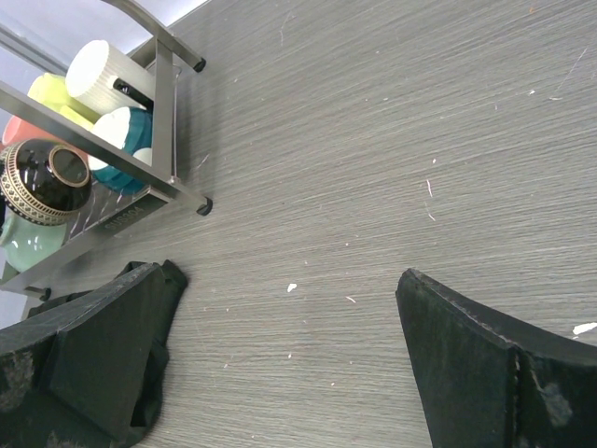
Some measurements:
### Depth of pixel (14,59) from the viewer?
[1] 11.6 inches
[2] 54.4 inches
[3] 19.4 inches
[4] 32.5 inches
4

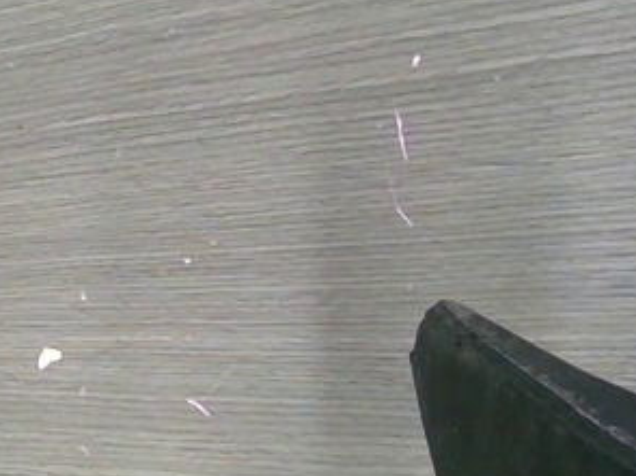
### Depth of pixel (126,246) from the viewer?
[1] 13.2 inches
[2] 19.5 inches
1

